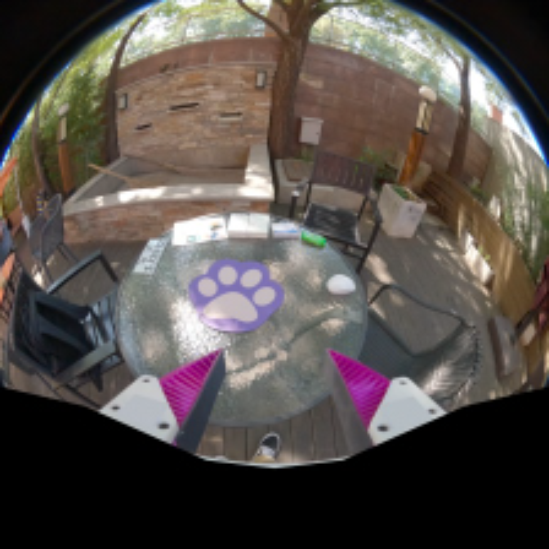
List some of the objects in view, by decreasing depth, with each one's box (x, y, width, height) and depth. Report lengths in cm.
- gray electrical box: [299, 118, 25, 27]; 274.7 cm
- white planter: [377, 184, 49, 54]; 208.2 cm
- black patio chair: [289, 152, 93, 120]; 145.5 cm
- white paper: [172, 216, 56, 29]; 79.6 cm
- green marker: [301, 230, 25, 18]; 78.9 cm
- white paper: [132, 238, 35, 36]; 67.3 cm
- white computer mouse: [326, 274, 29, 20]; 63.2 cm
- purple paw print mat: [189, 260, 95, 71]; 59.8 cm

